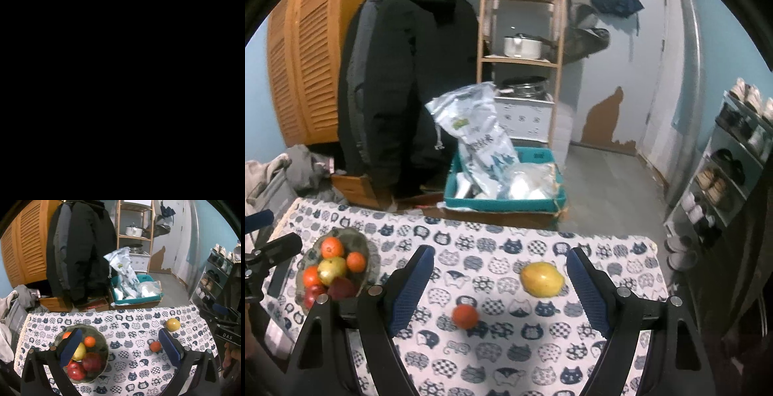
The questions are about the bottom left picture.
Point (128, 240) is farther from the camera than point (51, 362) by 78.9 cm.
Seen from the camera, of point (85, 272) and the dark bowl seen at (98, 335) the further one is point (85, 272).
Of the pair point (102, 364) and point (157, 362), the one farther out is point (157, 362).
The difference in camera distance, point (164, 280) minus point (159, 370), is 125.1 cm.
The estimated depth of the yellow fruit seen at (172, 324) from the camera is 37.2 cm.
